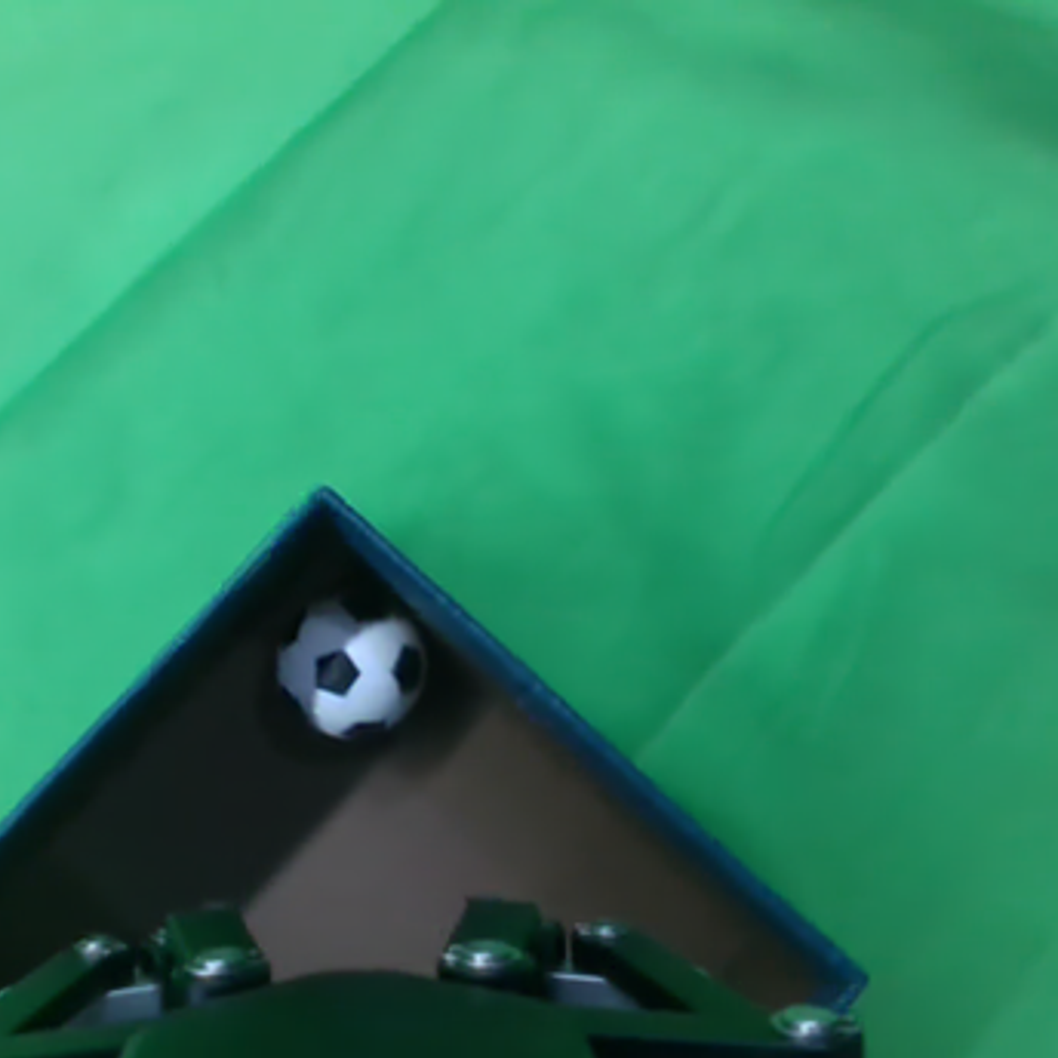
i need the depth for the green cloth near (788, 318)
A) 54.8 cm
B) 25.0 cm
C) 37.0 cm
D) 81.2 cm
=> C
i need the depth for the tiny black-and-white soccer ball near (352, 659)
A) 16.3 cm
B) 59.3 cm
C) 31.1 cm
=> C
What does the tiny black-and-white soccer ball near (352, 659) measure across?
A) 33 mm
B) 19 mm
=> A
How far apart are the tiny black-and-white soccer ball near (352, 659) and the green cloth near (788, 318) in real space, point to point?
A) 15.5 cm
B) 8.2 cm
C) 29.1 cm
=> A
